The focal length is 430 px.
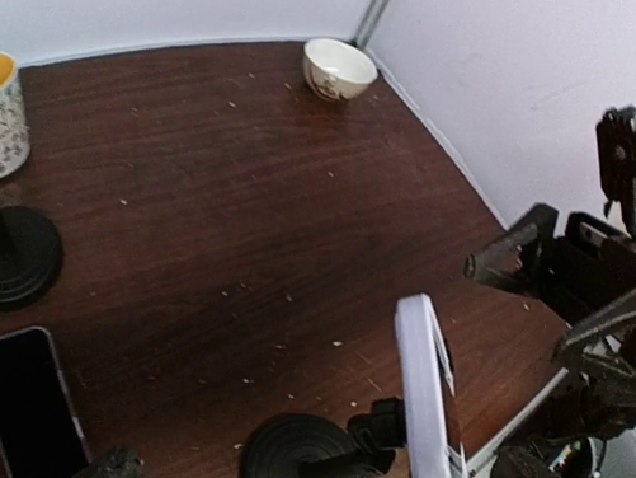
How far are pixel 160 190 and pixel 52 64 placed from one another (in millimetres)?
297

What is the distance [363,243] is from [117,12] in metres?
0.50

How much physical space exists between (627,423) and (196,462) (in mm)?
426

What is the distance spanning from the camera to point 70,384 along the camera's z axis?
0.31m

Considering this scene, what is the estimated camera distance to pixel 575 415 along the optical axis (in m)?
0.41

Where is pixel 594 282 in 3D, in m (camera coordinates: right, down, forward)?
(0.176, 0.026, 0.232)

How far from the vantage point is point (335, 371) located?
40.9 centimetres

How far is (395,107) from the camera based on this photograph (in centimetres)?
71.9

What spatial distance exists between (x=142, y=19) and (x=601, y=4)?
68.4 cm

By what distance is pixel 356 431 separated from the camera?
0.21m

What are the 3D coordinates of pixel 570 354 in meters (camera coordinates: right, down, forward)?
(0.119, 0.053, 0.172)

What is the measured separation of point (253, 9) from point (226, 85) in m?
0.18

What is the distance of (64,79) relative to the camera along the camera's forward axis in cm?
49.8

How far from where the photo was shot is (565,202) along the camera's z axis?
1.974 feet

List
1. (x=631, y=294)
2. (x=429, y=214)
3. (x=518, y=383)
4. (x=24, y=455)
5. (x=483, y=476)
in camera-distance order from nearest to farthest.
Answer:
(x=631, y=294)
(x=24, y=455)
(x=483, y=476)
(x=518, y=383)
(x=429, y=214)

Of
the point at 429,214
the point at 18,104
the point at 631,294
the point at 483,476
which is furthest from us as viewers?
the point at 429,214

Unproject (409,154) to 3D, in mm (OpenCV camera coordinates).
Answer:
(143, -133, 653)

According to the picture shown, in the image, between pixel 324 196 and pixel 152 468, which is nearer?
pixel 152 468

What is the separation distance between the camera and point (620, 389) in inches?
7.19

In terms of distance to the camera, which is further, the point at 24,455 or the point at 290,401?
the point at 290,401

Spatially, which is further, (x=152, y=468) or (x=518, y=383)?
(x=518, y=383)

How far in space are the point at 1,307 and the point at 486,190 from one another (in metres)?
0.73

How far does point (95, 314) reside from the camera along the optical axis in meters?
0.35
